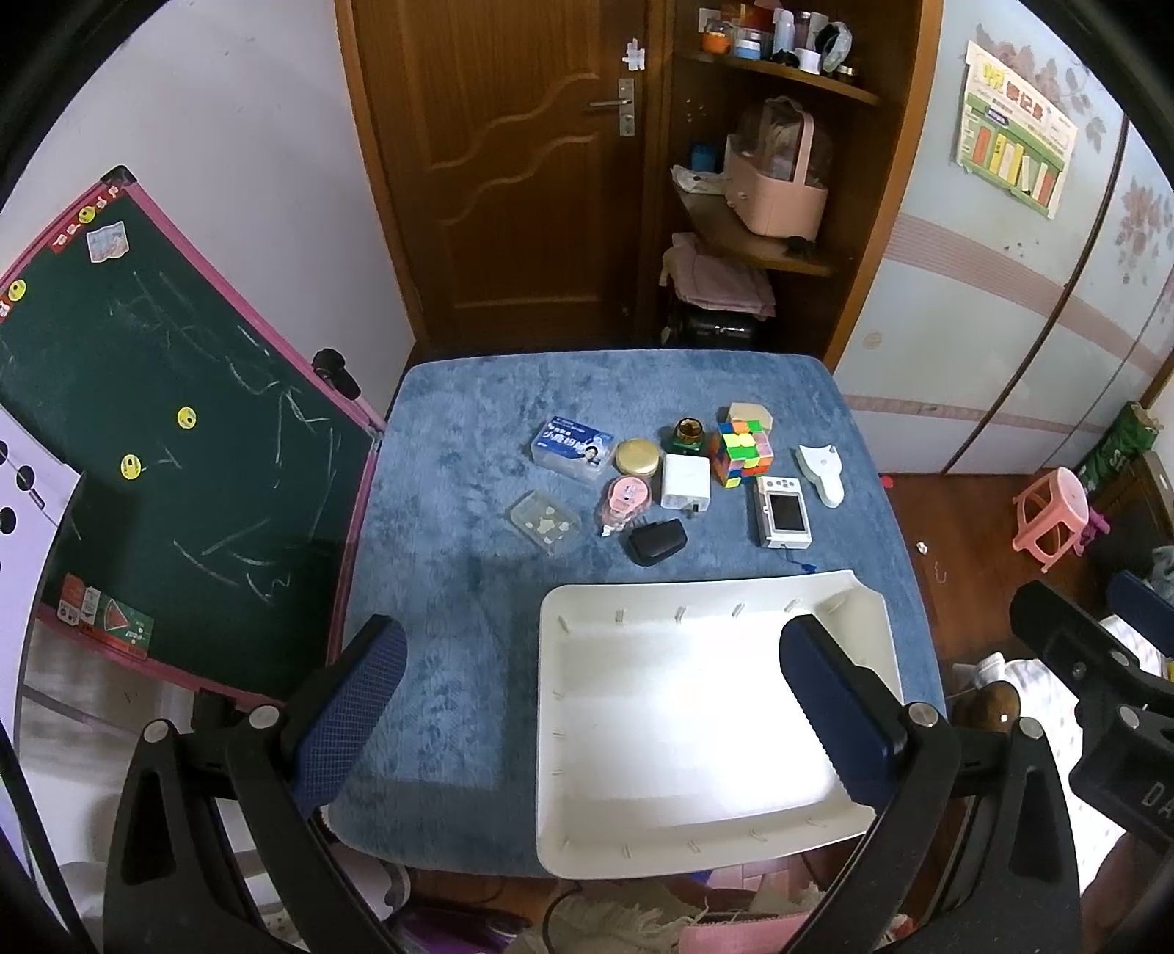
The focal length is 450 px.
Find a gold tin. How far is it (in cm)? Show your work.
Location: (638, 456)
Opposite edges: (614, 452), (660, 461)
Size in the image = √((660 − 614)² + (461 − 452)²) = 47 px
True size ≈ 5.4 cm
Depth = focal length × true size ÷ size in the image = 450 × 5.4 ÷ 47 = 51.7 cm
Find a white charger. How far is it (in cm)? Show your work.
Location: (686, 481)
Opposite edges: (683, 510), (688, 456)
Size in the image = √((688 − 683)² + (510 − 456)²) = 54 px
True size ≈ 6.1 cm
Depth = focal length × true size ÷ size in the image = 450 × 6.1 ÷ 54 = 50.8 cm
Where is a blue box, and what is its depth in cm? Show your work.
Location: (573, 448)
Opposite edges: (562, 476), (581, 423)
Size in the image = √((581 − 562)² + (476 − 423)²) = 56 px
True size ≈ 6.4 cm
Depth = focal length × true size ÷ size in the image = 450 × 6.4 ÷ 56 = 51.4 cm
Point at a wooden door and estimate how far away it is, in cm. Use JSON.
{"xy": [507, 161], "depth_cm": 104.4}
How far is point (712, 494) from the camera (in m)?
0.502
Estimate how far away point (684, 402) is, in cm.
57.9
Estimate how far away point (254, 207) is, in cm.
58.6
